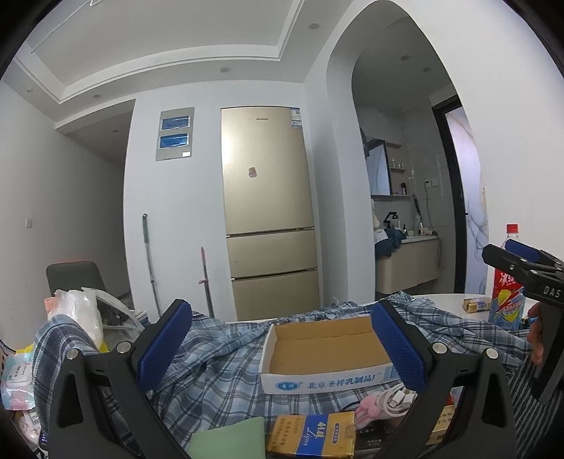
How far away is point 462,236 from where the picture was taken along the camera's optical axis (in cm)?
152.5

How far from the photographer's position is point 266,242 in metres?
1.25

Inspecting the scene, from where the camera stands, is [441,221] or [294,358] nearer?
[294,358]

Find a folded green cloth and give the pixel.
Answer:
(229, 438)

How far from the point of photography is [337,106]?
142.1cm

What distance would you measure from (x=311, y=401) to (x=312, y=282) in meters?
1.09

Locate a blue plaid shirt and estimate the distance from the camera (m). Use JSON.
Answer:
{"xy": [226, 371], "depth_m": 0.315}

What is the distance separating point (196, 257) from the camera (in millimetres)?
1630

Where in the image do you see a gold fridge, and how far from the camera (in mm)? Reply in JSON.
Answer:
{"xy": [268, 212], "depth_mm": 1246}

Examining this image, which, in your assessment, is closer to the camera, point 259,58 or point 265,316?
point 265,316

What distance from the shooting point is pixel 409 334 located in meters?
0.07

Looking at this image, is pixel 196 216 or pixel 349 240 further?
pixel 196 216

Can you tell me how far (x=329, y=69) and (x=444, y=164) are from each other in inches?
55.73

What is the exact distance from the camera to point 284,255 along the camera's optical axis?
1.27 metres

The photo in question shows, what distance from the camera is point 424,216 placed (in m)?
1.99

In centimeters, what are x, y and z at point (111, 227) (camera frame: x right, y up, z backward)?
(-273.8, 17.7, -268.3)

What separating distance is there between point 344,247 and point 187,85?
81.05 inches

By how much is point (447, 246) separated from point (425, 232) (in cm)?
29.9

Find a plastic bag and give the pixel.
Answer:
(81,311)

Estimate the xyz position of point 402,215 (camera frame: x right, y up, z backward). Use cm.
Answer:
(129.0, 24.6, -205.7)

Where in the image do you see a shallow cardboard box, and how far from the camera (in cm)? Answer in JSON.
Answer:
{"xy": [326, 353], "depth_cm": 35.4}

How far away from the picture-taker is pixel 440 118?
152.1 centimetres
